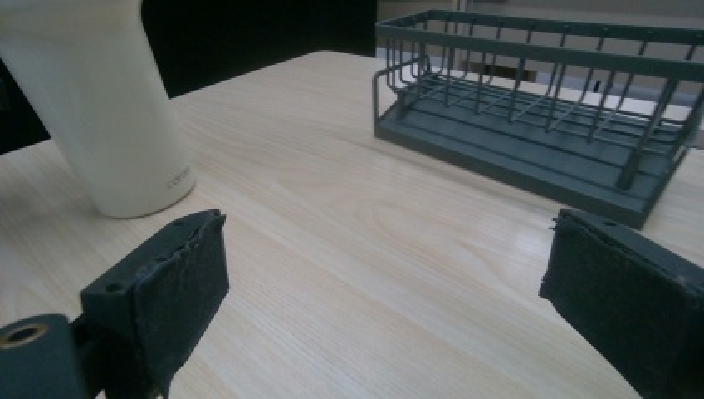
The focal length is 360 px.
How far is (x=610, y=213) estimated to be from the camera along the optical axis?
9.60 inches

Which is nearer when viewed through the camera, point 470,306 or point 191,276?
point 191,276

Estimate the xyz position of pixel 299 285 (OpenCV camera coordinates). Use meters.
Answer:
(-0.031, 0.051, 0.219)

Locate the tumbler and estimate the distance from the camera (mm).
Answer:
(102, 108), 230 mm

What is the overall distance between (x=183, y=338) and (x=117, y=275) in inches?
0.74

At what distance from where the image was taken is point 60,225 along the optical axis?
0.276m

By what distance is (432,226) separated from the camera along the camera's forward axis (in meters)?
0.255

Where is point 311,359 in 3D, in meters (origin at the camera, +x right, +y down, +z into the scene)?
(-0.020, 0.080, 0.179)

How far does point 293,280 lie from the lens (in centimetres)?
22.3

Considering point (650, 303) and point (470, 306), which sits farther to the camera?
point (470, 306)

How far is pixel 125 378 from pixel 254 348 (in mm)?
138

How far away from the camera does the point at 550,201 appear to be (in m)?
0.268

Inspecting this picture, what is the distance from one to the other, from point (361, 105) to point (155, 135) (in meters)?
0.247

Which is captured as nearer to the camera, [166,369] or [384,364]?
[166,369]

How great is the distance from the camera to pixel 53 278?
23.1 cm

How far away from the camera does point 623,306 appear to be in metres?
0.072

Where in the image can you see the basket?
(542, 108)

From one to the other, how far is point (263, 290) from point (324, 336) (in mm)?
51

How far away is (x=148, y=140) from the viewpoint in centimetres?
25.6
